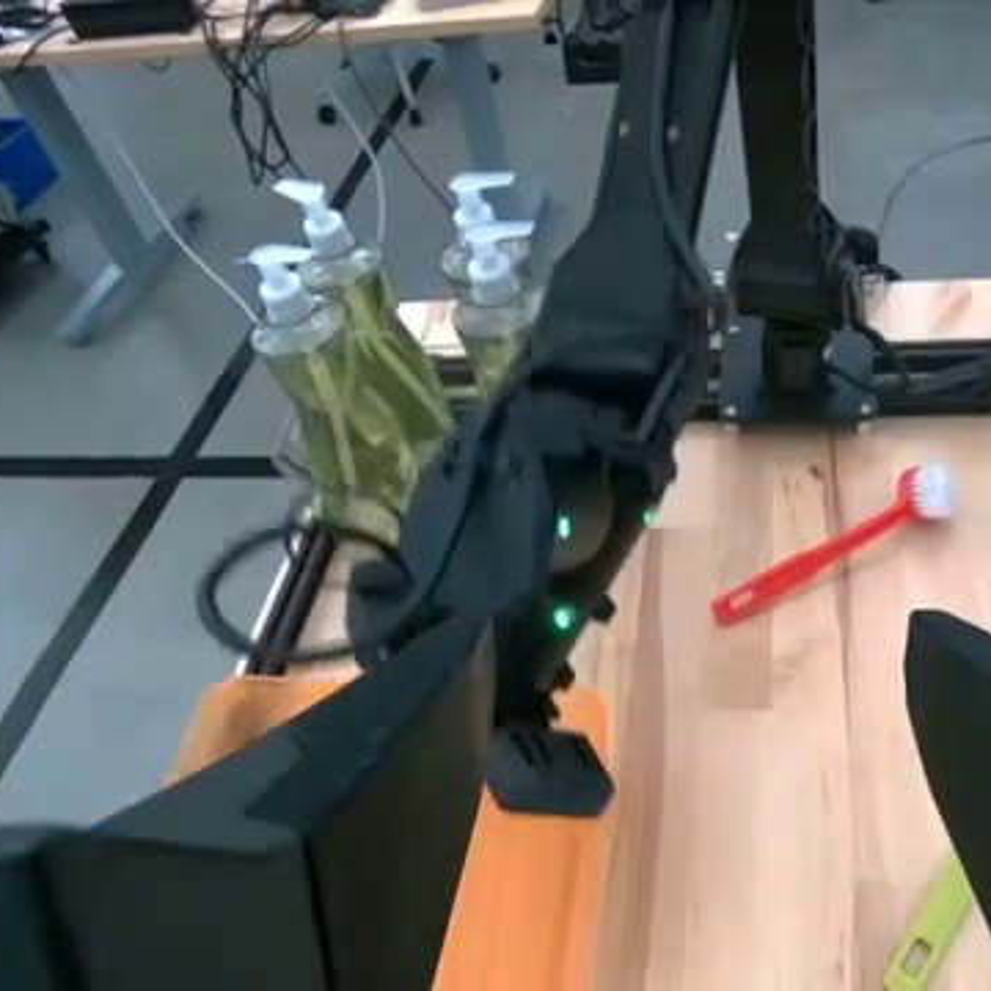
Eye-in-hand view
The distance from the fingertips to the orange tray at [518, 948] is 44.7 cm.
